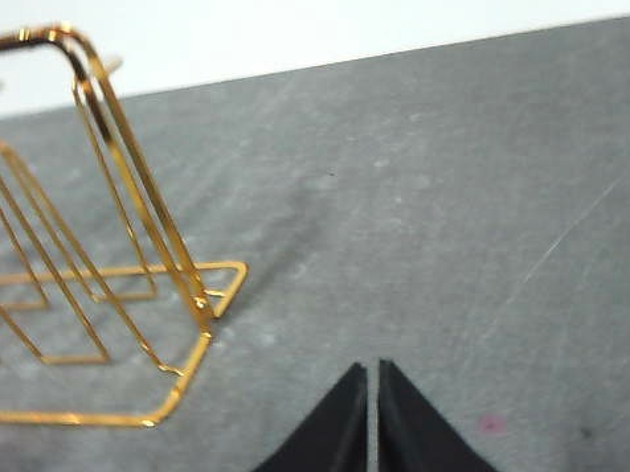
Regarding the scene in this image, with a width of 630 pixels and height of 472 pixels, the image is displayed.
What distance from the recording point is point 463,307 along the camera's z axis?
307mm

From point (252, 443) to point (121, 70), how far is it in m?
0.66

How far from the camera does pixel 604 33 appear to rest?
0.58m

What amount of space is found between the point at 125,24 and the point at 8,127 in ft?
0.73

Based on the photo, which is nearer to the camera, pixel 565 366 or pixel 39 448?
pixel 565 366

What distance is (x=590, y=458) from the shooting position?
0.716 ft

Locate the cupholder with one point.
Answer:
(93, 123)

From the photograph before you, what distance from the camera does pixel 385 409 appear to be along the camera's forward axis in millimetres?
101

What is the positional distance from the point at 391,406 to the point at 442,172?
1.156ft

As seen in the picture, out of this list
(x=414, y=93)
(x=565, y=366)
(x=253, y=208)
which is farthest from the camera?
(x=414, y=93)

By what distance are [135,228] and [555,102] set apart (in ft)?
1.17

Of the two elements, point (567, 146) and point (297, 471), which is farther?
point (567, 146)

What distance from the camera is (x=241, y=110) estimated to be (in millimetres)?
669

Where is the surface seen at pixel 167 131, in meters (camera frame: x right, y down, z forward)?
(-0.160, -0.114, 0.672)

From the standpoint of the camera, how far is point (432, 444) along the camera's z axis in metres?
0.09

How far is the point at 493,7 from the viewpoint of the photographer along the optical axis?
64.8cm

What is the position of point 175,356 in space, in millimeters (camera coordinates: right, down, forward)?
(-77, 67, 340)

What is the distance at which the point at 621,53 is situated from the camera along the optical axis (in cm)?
52.7
